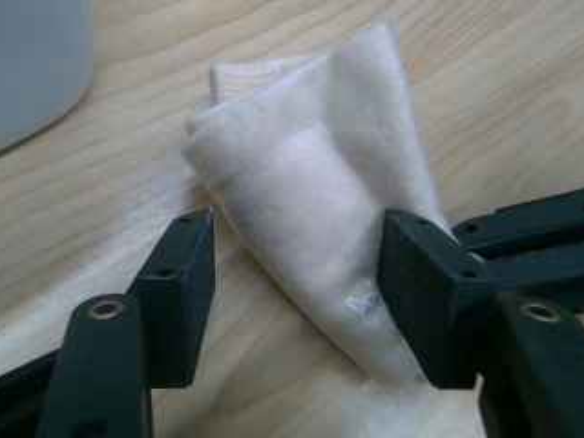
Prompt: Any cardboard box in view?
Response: No.

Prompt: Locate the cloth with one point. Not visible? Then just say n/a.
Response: (320, 192)

